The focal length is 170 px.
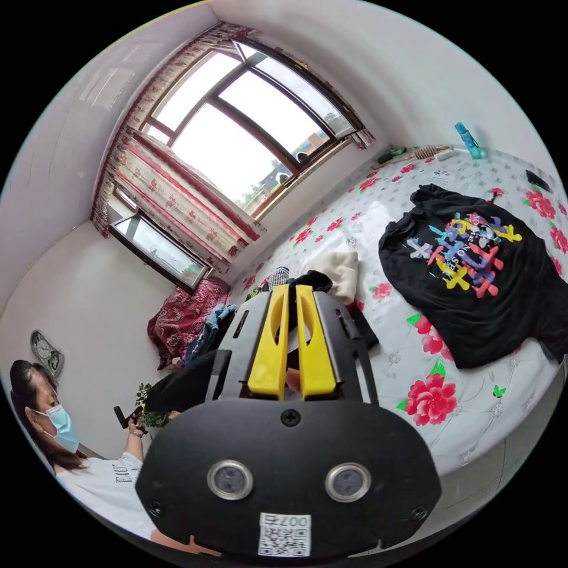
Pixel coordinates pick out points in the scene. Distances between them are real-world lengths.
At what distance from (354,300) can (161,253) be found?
255.6 cm

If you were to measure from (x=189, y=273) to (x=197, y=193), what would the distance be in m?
1.142

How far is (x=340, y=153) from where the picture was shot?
1.349 meters

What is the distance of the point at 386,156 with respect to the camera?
1.252 meters

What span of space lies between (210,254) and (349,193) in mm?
1816

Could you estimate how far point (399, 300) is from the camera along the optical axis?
52.9cm

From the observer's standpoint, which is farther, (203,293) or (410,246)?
(203,293)

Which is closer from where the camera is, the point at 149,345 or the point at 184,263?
the point at 149,345

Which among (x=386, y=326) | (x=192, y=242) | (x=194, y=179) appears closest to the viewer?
(x=386, y=326)

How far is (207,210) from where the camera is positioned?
1683 millimetres

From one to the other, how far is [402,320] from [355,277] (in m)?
0.289

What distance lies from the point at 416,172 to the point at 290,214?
1.337 m

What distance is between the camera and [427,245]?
0.527 metres

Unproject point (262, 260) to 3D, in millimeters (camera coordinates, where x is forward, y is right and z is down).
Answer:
(2065, -308, -370)

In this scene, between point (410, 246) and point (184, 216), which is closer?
point (410, 246)

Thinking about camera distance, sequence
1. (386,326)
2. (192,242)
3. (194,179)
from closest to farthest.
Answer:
1. (386,326)
2. (194,179)
3. (192,242)

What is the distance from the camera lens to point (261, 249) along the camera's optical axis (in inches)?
81.03

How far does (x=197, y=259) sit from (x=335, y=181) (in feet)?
7.026

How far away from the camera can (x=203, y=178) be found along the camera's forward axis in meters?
1.433

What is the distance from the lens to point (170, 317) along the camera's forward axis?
67.60 inches

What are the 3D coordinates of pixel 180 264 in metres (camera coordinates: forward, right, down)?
(2.146, -1.569, -0.381)

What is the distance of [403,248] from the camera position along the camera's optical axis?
2.036 feet

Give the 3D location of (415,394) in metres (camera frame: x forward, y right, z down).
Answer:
(0.319, 0.350, 0.284)
